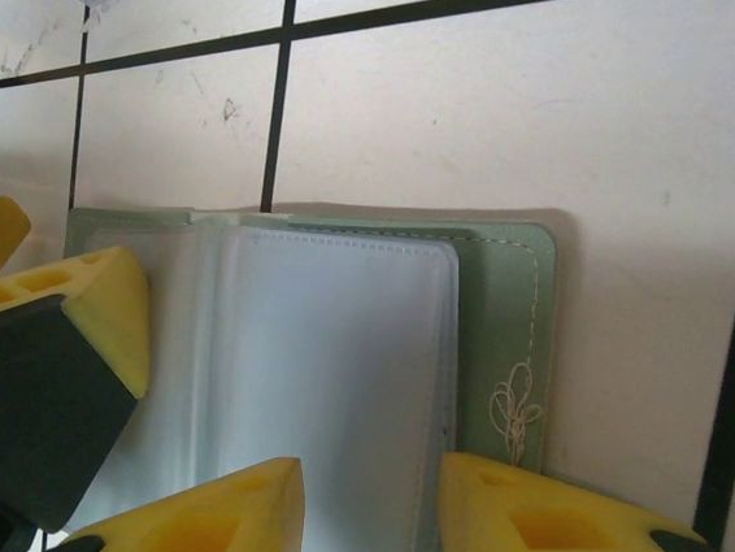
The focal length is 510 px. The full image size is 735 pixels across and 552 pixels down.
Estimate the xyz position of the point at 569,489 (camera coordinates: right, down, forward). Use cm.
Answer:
(2.9, 3.1, 7.3)

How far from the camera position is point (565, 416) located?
0.086m

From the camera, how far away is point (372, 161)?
0.363ft

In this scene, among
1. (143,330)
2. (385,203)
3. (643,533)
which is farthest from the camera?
(143,330)

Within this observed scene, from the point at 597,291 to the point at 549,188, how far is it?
0.019 meters

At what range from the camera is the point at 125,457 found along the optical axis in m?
0.154

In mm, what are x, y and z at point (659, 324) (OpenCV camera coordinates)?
(45, 7, 79)

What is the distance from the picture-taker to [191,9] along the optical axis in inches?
5.79

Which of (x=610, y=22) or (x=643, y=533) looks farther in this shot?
(x=610, y=22)

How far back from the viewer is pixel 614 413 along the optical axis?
82mm

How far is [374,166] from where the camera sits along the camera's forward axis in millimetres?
110

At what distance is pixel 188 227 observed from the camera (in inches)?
5.55

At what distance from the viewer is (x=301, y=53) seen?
4.84 inches

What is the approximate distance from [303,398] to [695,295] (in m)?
0.078

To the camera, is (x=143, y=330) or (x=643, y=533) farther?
(x=143, y=330)

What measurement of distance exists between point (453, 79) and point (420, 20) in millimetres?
16

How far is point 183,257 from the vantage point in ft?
0.461

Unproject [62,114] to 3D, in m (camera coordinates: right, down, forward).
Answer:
(-0.113, -0.060, 0.189)

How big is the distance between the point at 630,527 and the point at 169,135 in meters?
0.147

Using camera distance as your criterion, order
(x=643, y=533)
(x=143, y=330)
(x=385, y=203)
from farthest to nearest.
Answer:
(x=143, y=330) → (x=385, y=203) → (x=643, y=533)

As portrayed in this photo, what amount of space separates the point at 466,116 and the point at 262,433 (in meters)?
0.084
